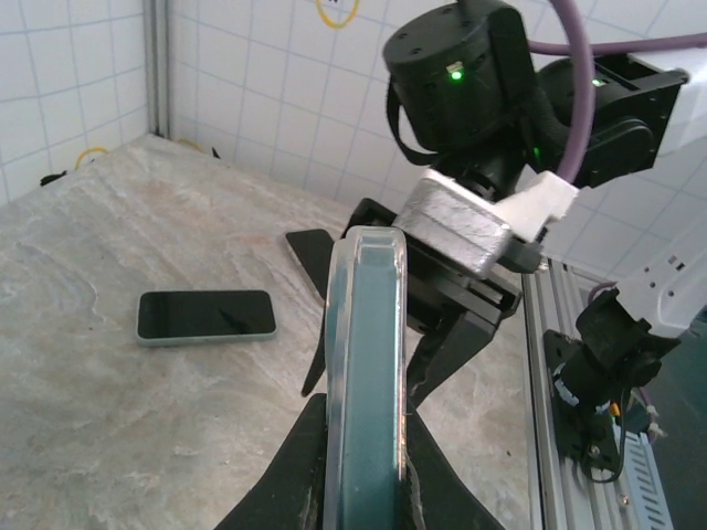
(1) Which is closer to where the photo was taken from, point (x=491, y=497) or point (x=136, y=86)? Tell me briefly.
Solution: Looks like point (x=491, y=497).
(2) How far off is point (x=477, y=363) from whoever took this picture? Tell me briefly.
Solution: I'd estimate 21.6 in.
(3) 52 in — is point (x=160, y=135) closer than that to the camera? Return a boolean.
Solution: True
